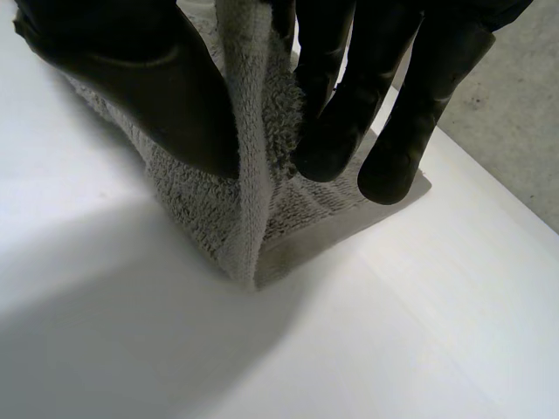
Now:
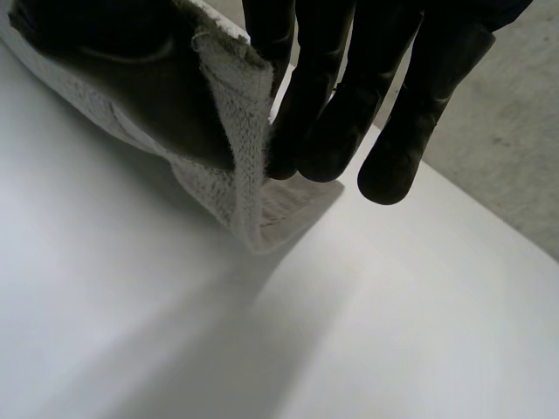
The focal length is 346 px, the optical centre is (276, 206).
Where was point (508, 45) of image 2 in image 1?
out of view
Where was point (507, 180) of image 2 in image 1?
out of view
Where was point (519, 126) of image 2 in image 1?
out of view
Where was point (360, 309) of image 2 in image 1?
[491, 334]
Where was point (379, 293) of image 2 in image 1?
[503, 318]
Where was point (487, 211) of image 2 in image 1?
out of view
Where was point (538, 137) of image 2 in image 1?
out of view
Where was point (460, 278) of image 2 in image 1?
out of view
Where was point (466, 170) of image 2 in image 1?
[546, 195]
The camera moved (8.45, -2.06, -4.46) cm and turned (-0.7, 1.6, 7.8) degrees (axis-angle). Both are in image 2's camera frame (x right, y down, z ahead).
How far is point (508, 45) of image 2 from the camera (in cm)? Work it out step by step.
Match in image 1: out of view, so can't triangulate
Estimated depth ≈ 55.7 cm
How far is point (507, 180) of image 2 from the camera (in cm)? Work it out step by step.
Match in image 1: out of view, so can't triangulate
Estimated depth ≈ 62.2 cm
